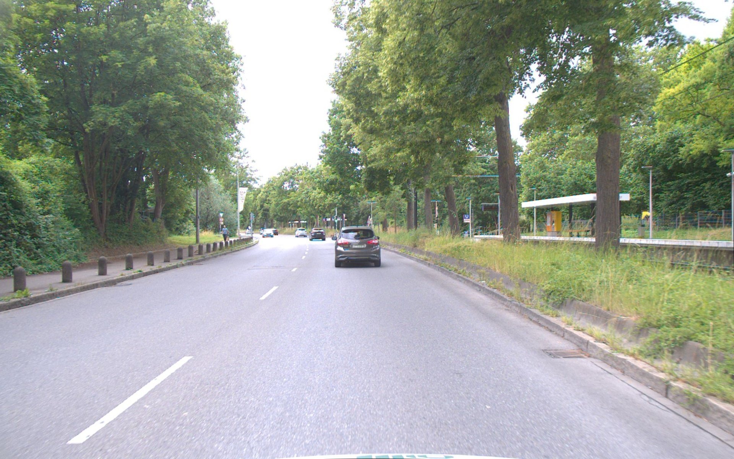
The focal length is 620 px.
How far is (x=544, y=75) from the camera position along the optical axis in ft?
47.7

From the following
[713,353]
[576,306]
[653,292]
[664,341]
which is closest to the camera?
[713,353]

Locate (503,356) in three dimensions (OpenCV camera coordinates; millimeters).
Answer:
(1591, 1519, 7547)

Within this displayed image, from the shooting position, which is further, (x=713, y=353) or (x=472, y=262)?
(x=472, y=262)

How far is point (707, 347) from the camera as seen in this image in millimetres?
6049

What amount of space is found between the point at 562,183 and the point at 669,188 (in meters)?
15.8

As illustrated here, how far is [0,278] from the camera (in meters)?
17.7

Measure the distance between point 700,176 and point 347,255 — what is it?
91.7ft

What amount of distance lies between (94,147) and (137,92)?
12.1 feet

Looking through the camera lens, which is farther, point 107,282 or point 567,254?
point 107,282

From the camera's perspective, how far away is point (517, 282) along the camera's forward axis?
1336 centimetres

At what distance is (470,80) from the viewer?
44.2 ft

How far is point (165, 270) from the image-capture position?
2359 cm

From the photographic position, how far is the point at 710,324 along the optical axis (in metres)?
6.73

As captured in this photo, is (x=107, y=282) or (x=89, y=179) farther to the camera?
(x=89, y=179)

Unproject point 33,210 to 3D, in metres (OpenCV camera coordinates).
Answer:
(-11.30, -0.47, 20.55)

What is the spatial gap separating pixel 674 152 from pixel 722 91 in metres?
8.14

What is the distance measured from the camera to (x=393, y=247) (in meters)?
39.7

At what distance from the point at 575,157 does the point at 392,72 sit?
56.4 meters

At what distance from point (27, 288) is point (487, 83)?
12118mm

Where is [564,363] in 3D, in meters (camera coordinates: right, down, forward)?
(2.22, 1.52, 7.17)

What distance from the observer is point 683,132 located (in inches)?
1701

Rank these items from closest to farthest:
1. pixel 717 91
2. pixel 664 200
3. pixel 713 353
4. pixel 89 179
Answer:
pixel 713 353 → pixel 89 179 → pixel 717 91 → pixel 664 200
